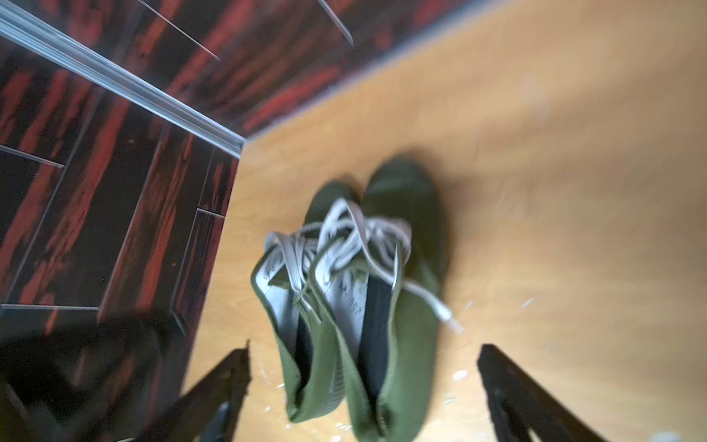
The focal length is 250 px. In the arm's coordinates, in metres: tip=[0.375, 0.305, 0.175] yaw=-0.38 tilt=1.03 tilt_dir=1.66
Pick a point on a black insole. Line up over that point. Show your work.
Black insole: at (371, 362)
Spot straight below the gripper: (472, 345)
Error right in the image ≈ -0.075 m
Error up in the image ≈ -0.015 m
Image right, in the arm's axes = (cos(yaw), sin(yaw)) = (cos(-0.38), sin(-0.38)) = (0.929, -0.371)
Image up, in the arm's axes = (-sin(yaw), cos(yaw)) = (0.371, 0.929)
Move = error right × image right + error up × image up = -0.075 × (0.929, -0.371) + (-0.015) × (0.371, 0.929) = (-0.075, 0.014) m
New position = tip + move = (0.375, 0.305) + (-0.075, 0.014) = (0.300, 0.319) m
Distance to move = √((-0.075)² + 0.014²) = 0.076 m
Already lined up (within 0.02 m)? 0.076 ≥ 0.02, so no
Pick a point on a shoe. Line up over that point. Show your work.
Shoe: at (305, 336)
Spot straight below the gripper: (472, 345)
Error right in the image ≈ -0.158 m
Error up in the image ≈ 0.005 m
Image right, in the arm's axes = (cos(yaw), sin(yaw)) = (cos(-0.38), sin(-0.38)) = (0.929, -0.371)
Image up, in the arm's axes = (-sin(yaw), cos(yaw)) = (0.371, 0.929)
Move = error right × image right + error up × image up = -0.158 × (0.929, -0.371) + 0.005 × (0.371, 0.929) = (-0.145, 0.063) m
New position = tip + move = (0.375, 0.305) + (-0.145, 0.063) = (0.230, 0.368) m
Distance to move = √((-0.145)² + 0.063²) = 0.158 m
Already lined up (within 0.02 m)? 0.158 ≥ 0.02, so no
